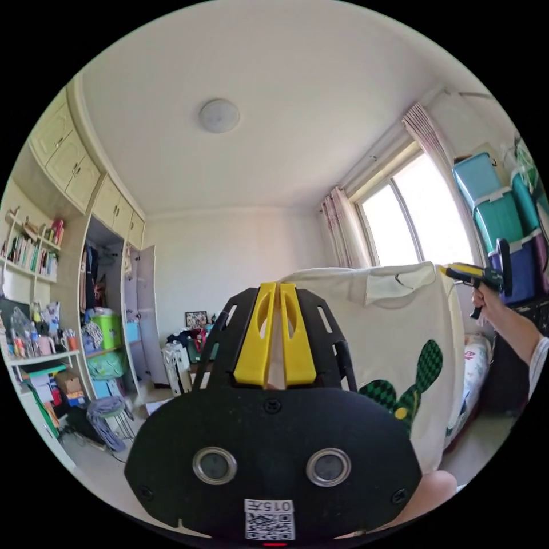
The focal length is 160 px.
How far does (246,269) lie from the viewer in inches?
103.21

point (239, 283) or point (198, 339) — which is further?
point (239, 283)

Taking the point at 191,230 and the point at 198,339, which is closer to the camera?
the point at 198,339

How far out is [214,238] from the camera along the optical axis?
2567mm

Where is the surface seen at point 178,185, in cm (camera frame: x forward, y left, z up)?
(185.9, 145.3, 138.4)

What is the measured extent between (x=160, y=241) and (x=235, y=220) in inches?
54.51

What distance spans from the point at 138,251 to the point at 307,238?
3137 mm

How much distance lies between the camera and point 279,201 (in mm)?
2803

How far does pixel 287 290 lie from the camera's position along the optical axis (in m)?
0.112

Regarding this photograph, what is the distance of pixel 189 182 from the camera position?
6.132ft

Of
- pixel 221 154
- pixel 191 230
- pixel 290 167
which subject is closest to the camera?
pixel 221 154

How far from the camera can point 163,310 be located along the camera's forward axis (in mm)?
2142

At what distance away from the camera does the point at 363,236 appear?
2.372m

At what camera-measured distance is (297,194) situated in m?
2.634

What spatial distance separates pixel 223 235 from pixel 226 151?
4.529 ft

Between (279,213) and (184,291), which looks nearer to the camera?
(184,291)

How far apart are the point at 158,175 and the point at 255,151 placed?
1365mm

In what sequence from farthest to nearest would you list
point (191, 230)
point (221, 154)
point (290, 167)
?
point (191, 230)
point (290, 167)
point (221, 154)

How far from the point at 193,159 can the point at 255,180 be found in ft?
3.227

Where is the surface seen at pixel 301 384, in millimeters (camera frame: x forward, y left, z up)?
(60, -10, -45)

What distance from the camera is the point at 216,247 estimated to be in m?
2.552

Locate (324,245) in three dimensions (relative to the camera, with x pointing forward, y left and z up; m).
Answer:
(3.066, -0.931, 0.678)

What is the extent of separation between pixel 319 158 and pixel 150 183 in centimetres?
243.3
